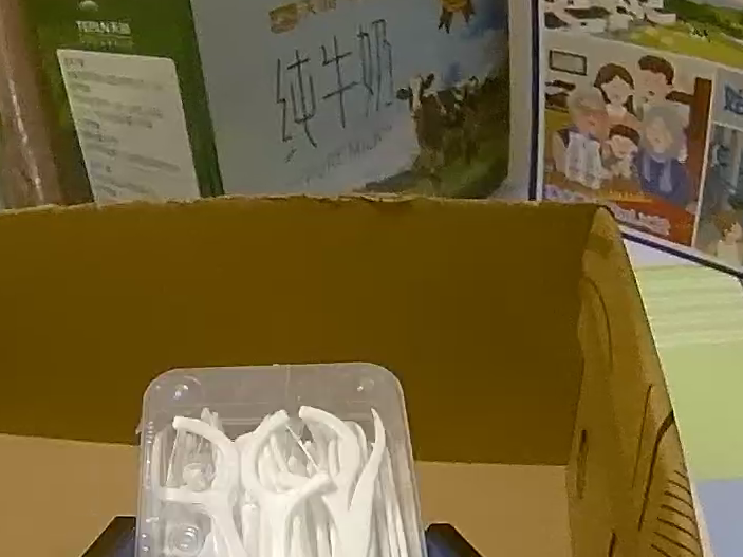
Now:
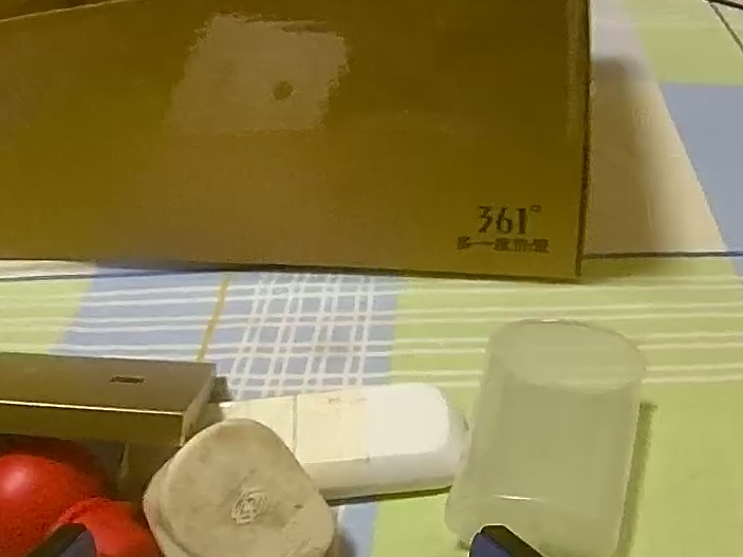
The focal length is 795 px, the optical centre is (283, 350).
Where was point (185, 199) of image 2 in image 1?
out of view
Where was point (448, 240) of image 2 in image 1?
out of view
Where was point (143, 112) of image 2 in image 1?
out of view
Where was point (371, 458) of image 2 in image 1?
out of view
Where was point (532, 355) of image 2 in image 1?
out of view
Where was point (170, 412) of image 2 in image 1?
out of view
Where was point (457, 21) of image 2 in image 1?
out of view
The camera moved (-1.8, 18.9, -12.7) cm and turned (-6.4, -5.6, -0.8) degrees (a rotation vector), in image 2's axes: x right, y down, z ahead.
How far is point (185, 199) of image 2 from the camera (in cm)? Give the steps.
Same point in image 1: out of view, so can't triangulate
Depth by eye ≈ 33.0 cm
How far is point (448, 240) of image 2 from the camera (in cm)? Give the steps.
Same point in image 1: out of view, so can't triangulate
Depth by eye ≈ 30.9 cm
